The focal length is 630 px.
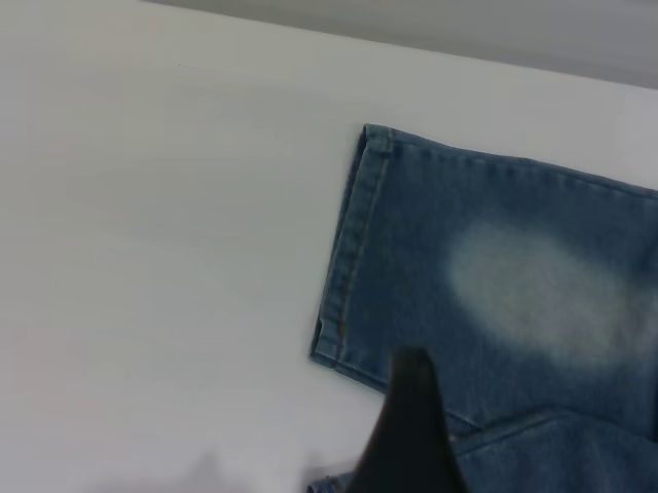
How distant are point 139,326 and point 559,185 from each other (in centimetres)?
34.0

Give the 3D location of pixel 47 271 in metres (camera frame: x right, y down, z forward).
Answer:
(-0.179, 0.011, 0.395)

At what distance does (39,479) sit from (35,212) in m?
0.165

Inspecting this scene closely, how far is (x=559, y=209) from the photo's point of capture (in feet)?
1.643

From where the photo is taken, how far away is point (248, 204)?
1.461 feet

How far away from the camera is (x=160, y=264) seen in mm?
413

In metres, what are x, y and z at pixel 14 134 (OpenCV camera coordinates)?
(-0.216, -0.081, 0.427)

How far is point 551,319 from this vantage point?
1.498ft

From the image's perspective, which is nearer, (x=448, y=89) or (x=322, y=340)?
(x=322, y=340)

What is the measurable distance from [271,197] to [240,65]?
12.0 centimetres

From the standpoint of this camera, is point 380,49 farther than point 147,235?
Yes

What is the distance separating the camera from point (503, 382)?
16.84 inches

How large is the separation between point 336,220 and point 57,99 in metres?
0.213

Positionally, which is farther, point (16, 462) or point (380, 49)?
point (380, 49)

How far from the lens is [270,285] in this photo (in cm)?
42.4

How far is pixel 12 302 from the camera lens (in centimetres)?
38.3

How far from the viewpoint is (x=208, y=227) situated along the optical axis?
43.1 centimetres

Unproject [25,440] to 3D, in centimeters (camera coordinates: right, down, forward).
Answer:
(-17.3, 10.4, 35.4)

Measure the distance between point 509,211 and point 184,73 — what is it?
0.885 ft

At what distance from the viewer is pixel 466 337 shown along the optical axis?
436mm

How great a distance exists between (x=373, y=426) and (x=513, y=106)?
11.96 inches
